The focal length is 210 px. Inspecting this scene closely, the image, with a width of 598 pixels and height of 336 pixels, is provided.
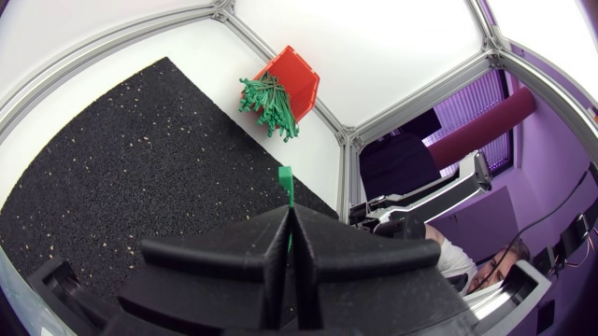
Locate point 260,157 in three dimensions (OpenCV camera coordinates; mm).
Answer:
(-64, 11, 445)

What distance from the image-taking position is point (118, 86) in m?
0.256

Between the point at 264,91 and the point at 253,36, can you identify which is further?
the point at 253,36

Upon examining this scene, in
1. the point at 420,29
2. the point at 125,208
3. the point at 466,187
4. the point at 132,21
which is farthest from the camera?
the point at 420,29

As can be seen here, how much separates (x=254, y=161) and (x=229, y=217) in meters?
0.138

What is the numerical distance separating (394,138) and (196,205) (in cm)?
101.9

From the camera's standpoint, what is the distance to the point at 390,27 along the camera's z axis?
557mm

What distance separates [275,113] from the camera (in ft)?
1.308

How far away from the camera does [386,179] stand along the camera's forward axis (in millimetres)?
987

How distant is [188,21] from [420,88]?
80.5 cm

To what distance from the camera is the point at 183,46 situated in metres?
0.430

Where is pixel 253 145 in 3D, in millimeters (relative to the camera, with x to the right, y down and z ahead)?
(-78, -15, 446)

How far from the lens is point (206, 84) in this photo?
435mm

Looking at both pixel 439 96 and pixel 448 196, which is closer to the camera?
pixel 448 196

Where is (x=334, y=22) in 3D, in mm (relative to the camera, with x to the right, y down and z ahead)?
(145, -429, 597)

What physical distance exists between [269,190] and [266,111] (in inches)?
6.19

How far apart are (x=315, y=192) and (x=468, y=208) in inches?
131.98

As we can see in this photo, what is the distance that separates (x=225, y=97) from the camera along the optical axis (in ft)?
1.527

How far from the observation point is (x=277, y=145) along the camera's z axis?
525mm

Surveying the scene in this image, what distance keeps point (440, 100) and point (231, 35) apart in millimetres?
785

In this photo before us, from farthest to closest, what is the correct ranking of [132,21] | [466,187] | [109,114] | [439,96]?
[439,96] > [132,21] > [466,187] > [109,114]

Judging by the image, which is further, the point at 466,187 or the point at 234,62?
the point at 234,62

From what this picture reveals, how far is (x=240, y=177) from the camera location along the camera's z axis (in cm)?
38.1
